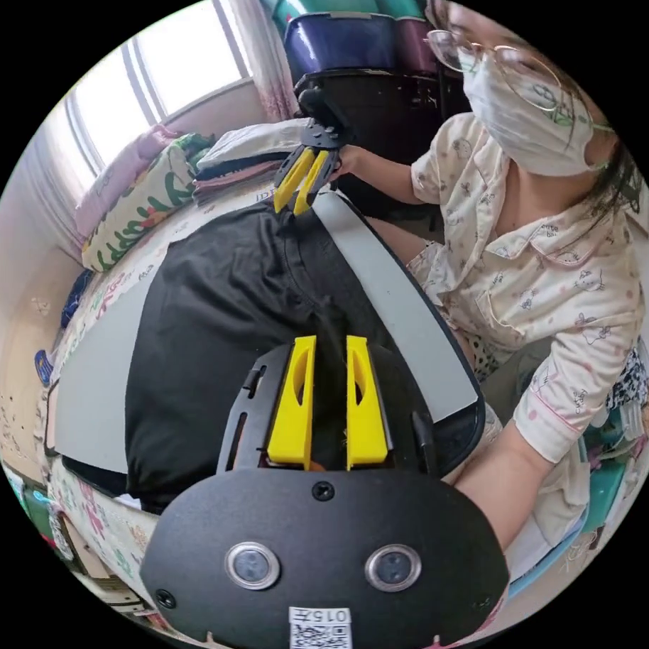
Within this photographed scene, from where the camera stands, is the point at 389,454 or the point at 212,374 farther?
the point at 212,374

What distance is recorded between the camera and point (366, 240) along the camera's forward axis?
0.981 ft

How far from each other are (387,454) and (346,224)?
0.356 metres

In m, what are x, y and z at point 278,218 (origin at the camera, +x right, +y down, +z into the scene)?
(-0.098, -0.225, 0.385)

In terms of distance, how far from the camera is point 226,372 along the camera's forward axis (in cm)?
24.9

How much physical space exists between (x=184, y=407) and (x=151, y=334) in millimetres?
207

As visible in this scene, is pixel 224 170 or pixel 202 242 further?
pixel 224 170

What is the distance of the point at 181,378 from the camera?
25.9cm

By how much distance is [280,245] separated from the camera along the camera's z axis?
0.344 m

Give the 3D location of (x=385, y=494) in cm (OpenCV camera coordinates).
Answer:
(1.7, 4.6, 4.1)

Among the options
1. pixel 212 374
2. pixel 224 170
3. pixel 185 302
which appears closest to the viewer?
pixel 212 374

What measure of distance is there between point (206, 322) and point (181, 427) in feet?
0.565

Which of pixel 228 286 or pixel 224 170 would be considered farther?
pixel 224 170

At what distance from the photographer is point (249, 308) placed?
0.954 feet

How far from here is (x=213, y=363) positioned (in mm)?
260

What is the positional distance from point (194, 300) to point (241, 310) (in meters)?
0.132

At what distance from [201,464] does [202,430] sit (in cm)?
4.7

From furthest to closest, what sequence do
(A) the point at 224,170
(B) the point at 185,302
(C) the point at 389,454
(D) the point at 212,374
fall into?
(A) the point at 224,170
(B) the point at 185,302
(D) the point at 212,374
(C) the point at 389,454

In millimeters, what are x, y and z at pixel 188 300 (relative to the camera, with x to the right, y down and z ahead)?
(-270, -49, 343)

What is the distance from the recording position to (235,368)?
9.79 inches

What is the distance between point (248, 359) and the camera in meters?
0.252

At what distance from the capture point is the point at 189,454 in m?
0.202

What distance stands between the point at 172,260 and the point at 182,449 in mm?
492
